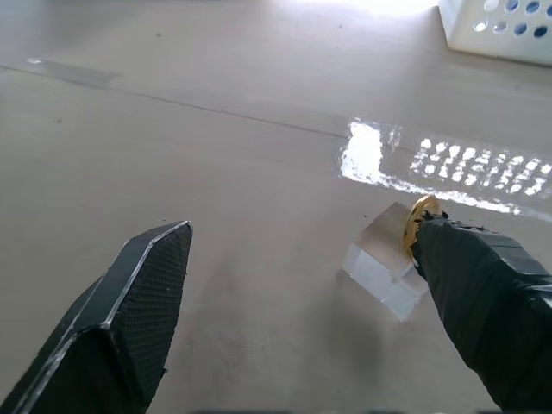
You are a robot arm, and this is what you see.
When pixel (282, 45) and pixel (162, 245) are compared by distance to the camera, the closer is pixel (162, 245).
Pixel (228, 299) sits twelve centimetres from the camera.
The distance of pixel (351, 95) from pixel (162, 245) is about twenty centimetres.
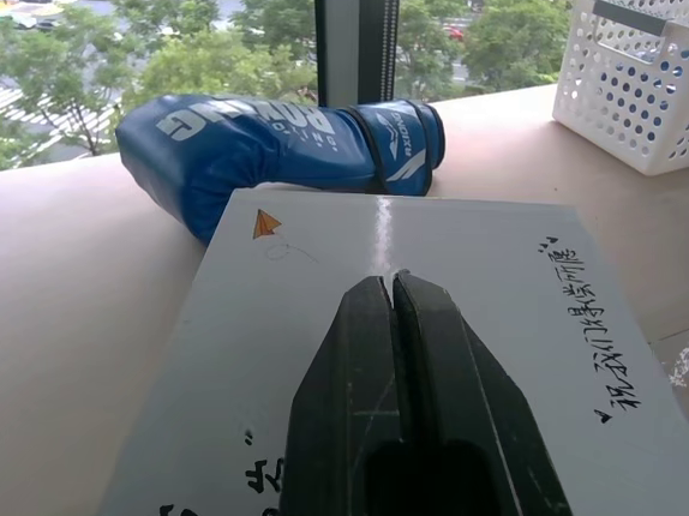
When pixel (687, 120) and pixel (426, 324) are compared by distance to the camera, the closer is pixel (426, 324).
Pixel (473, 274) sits fourteen centimetres from the camera.
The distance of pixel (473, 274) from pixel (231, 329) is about seven centimetres.
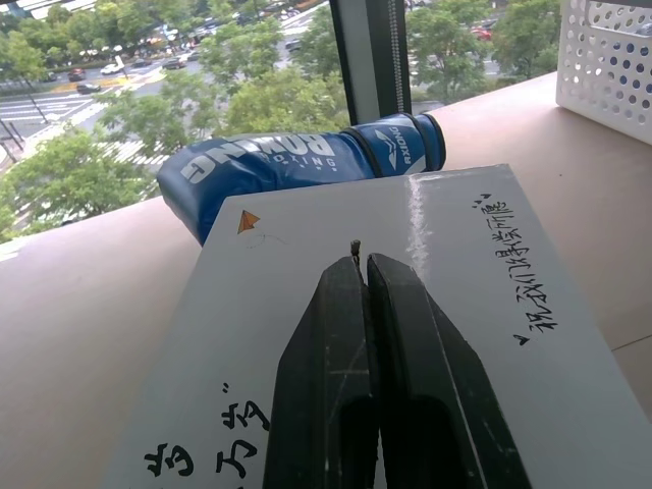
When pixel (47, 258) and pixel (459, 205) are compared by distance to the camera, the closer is pixel (459, 205).
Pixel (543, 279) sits twelve centimetres from the camera.
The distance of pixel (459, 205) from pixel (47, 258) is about forty-one centimetres.
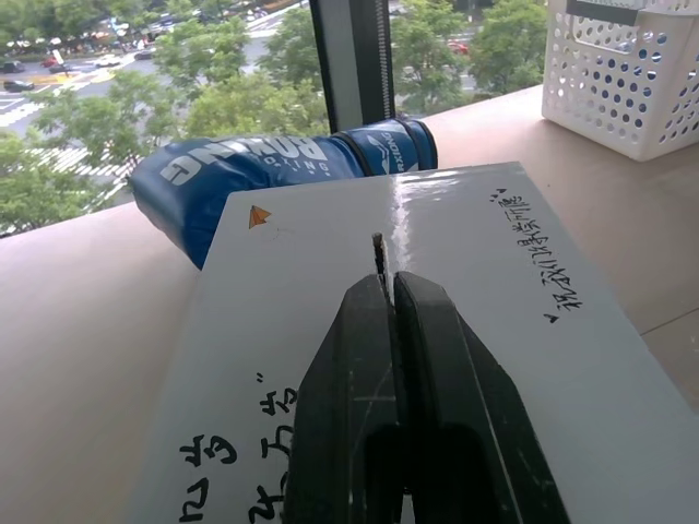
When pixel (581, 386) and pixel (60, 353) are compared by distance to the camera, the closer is pixel (581, 386).
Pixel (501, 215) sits fifteen centimetres from the camera.
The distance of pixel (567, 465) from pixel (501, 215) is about eight centimetres.
